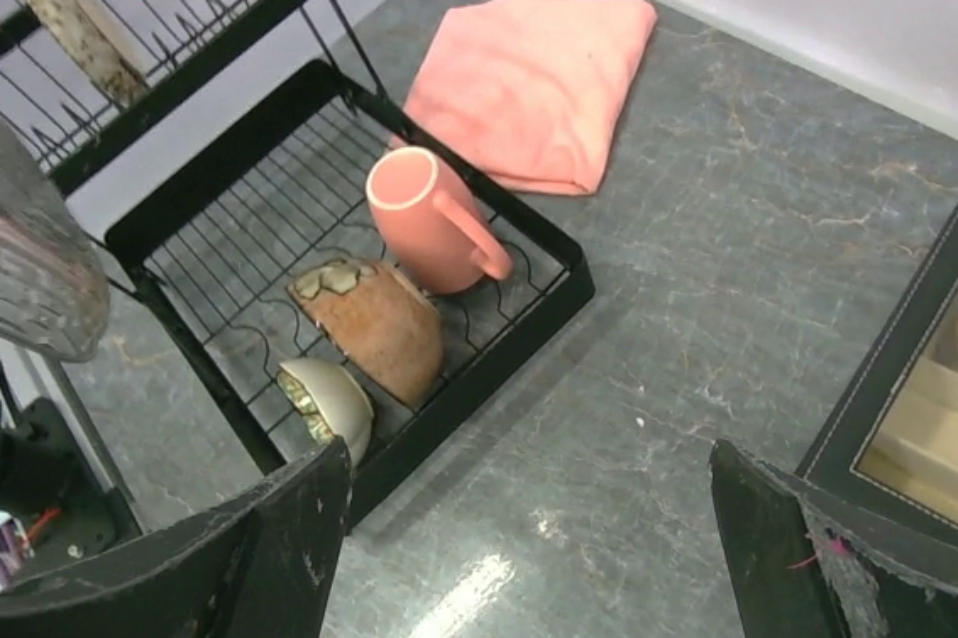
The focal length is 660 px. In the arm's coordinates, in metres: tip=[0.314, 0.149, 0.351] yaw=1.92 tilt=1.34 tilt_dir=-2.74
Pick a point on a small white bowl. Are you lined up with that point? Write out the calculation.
Small white bowl: pixel (332, 405)
Spot straight below the gripper: (645, 618)
Offset right in the image ≈ -0.206 m
Offset up in the image ≈ 0.143 m
Image right, in the arm's axes = (cos(yaw), sin(yaw)) = (cos(1.92), sin(1.92)) = (-0.342, 0.940)
Image up, in the arm's axes = (-sin(yaw), cos(yaw)) = (-0.940, -0.342)
Move = offset right × image right + offset up × image up = -0.206 × (-0.342, 0.940) + 0.143 × (-0.940, -0.342) = (-0.064, -0.243) m
New position = tip + move = (0.314, 0.149) + (-0.064, -0.243) = (0.250, -0.094) m
Length of the move = √((-0.064)² + (-0.243)²) = 0.251 m
Lined up (within 0.02 m)? 0.251 ≥ 0.02, so no
